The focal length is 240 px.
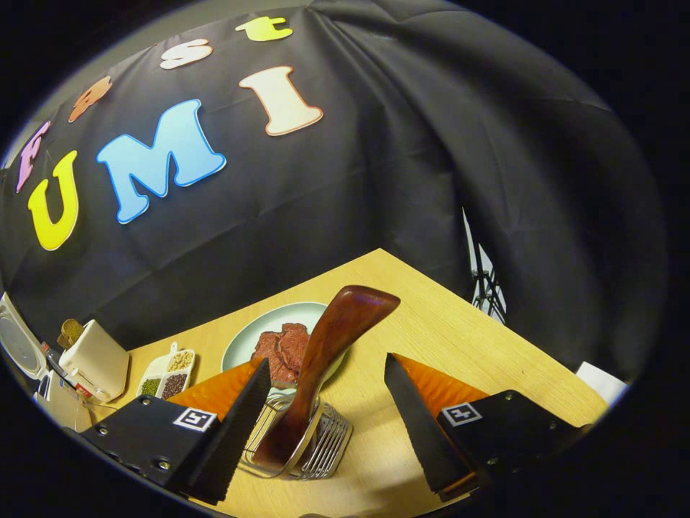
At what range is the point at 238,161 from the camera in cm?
49.9

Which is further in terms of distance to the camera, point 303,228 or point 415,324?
point 303,228

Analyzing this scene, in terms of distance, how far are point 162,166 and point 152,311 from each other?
18.40 inches

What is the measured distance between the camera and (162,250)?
473mm

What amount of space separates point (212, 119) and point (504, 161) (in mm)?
745

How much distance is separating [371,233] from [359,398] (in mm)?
511

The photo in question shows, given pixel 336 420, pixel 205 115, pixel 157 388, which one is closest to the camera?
pixel 336 420

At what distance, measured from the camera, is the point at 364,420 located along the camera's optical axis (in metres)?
0.186

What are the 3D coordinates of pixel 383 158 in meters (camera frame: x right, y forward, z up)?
(0.113, 0.591, 0.317)

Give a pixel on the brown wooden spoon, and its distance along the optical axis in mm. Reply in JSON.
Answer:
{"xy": [325, 346], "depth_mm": 104}

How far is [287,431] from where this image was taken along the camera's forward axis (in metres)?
0.108

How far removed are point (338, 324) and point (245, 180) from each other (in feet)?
1.795

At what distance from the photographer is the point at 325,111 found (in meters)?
0.531

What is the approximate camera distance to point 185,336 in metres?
0.435

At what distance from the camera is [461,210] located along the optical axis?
1.982 feet

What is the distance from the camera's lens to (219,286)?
55.2 centimetres

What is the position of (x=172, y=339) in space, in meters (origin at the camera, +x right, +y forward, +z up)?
(-0.428, 0.432, -0.231)

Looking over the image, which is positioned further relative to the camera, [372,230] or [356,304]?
[372,230]

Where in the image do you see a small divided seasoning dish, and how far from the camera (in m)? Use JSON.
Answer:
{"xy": [167, 373], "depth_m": 0.291}

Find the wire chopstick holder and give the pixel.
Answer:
(311, 447)
